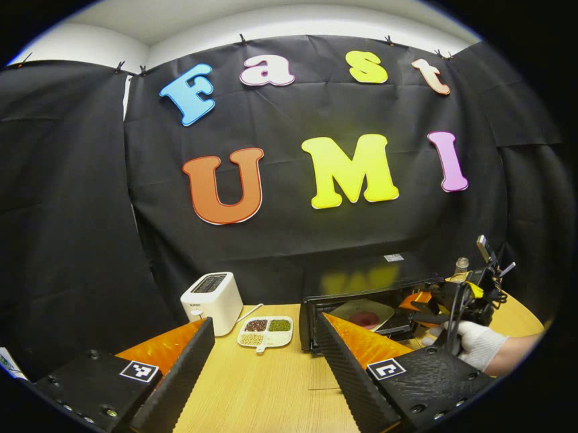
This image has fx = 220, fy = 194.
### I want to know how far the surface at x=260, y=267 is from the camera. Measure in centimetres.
71.7cm

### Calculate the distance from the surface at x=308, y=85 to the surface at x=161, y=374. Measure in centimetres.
91.7cm

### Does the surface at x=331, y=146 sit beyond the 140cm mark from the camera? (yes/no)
no

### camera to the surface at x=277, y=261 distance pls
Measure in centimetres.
71.3cm

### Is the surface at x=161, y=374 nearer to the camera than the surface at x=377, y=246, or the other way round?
the surface at x=161, y=374

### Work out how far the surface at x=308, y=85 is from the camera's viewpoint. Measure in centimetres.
68.6cm

